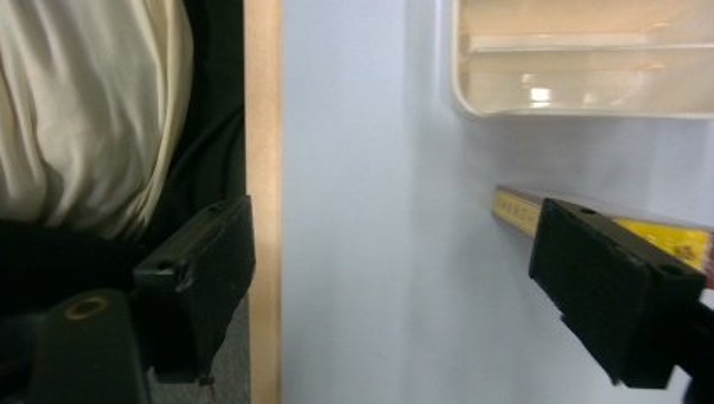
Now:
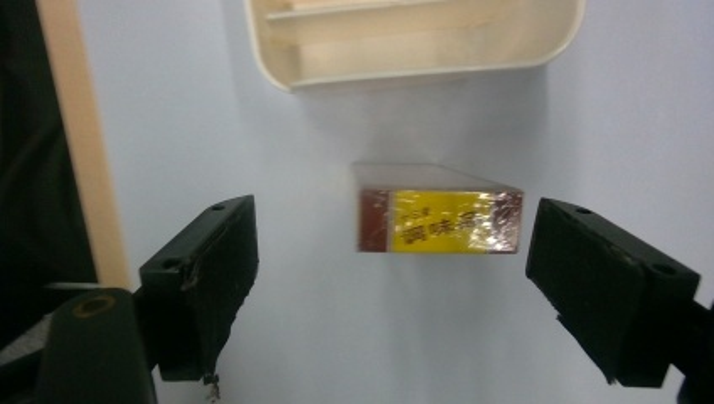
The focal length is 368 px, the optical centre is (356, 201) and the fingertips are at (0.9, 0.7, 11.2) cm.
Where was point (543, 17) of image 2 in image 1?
out of view
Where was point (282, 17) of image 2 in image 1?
[490, 51]
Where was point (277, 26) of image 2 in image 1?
[473, 56]
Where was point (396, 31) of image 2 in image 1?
[567, 70]
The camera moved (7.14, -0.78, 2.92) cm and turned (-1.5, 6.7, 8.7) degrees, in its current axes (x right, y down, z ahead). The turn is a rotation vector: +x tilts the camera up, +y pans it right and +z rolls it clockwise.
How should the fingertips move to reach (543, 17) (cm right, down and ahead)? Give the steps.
Same point in image 1: out of view, so can't triangulate
Depth by eye ≈ 16.5 cm
Right of the camera ≈ 8.5 cm
Down from the camera ≈ -8.4 cm
From the fingertips = (right, down, depth) − fingertips = (8.5, -8.4, 16.5) − (0.9, 0.7, 11.2) = (7.6, -9.1, 5.3) cm
Would the fingertips close on that exact spot? no
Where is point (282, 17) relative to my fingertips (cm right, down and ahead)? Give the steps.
Same point in image 1: (490, 51)
Lens distortion: small
With the camera's turn undone = (490, 51) rotated by (1.5, -6.7, -8.7) degrees = (420, 30)
Shift in x = 420 − 282 = 138 px
Pixels from centre = 420 − 356 = 64 px
Depth = (focal length × move right − pixels from centre × move ahead) / shift = (368 × 7.14 − 64 × 2.92) / 138 = (2627.52 − 186.88) / 138 = 2440.64 / 138 = 17.7 cm
Right of the camera = (x − centre x) × depth / focal length = (282 − 356) × 17.7 / 368 = -3.6 cm
Down from the camera = (y − centre y) × depth / focal length = (17 − 201) × 17.7 / 368 = -8.8 cm
From the fingertips = (right, down, depth) − fingertips = (-3.6, -8.8, 17.7) − (0.9, 0.7, 11.2) = (-4.5, -9.5, 6.5) cm
Would the fingertips close on that exact spot? no
